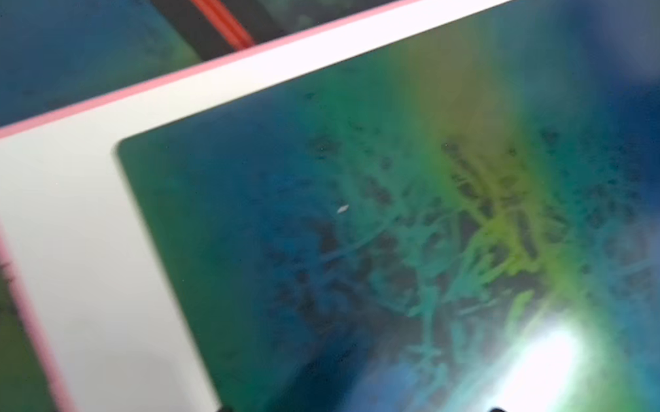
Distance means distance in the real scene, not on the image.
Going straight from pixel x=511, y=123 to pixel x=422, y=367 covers 8cm.
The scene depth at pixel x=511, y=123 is 14cm.
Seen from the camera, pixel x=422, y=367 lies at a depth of 12cm.
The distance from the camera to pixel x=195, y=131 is 11cm.
